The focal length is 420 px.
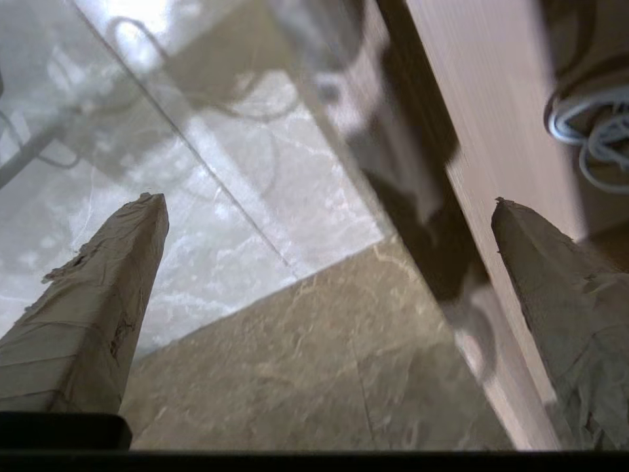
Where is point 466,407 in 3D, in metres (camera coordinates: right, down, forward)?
(0.158, 0.180, 0.443)

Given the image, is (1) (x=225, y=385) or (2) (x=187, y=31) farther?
(1) (x=225, y=385)

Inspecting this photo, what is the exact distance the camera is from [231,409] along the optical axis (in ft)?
1.99

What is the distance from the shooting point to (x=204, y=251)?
662mm

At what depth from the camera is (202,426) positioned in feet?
2.01

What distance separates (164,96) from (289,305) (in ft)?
1.21

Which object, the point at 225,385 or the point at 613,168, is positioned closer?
the point at 613,168

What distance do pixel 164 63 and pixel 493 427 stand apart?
53.5 cm

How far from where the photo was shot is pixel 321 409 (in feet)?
1.74

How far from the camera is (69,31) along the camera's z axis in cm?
45.4

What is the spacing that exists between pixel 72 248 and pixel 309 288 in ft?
1.26

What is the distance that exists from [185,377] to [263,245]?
10.61 inches

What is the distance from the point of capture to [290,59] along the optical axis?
0.50 m

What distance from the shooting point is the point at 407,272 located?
615 mm

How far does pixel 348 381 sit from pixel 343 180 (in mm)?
276

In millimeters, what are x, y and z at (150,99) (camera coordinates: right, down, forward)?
(-204, -169, 508)

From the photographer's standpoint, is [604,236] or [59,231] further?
[59,231]

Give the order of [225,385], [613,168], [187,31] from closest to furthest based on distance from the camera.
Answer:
[613,168] < [187,31] < [225,385]

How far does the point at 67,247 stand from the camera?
635 millimetres

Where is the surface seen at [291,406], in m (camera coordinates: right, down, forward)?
(-0.032, 0.227, 0.556)

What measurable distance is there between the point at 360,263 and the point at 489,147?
1.327ft

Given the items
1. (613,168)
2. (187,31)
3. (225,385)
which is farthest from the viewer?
(225,385)

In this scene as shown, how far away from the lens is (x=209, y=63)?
1.616ft
